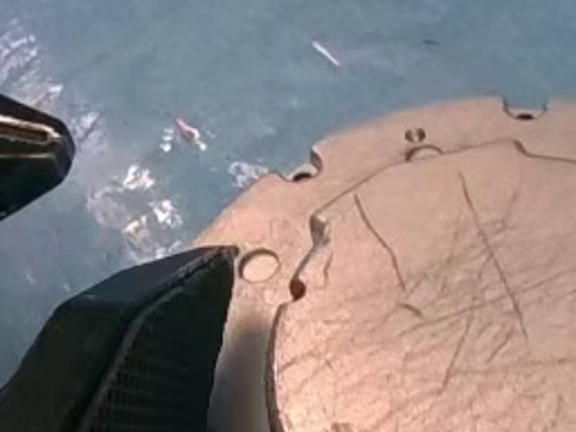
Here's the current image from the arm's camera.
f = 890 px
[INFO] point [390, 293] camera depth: 100 millimeters
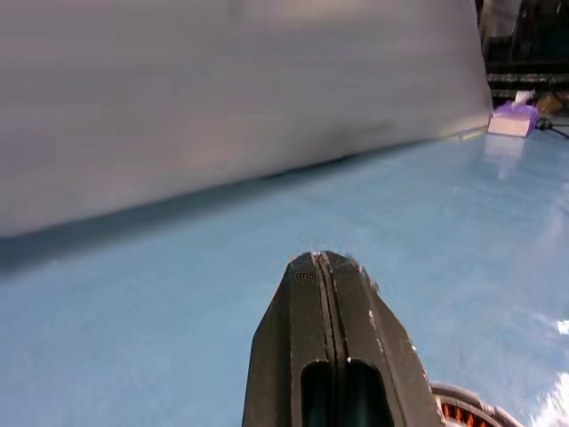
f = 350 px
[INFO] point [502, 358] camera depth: 286 millimeters
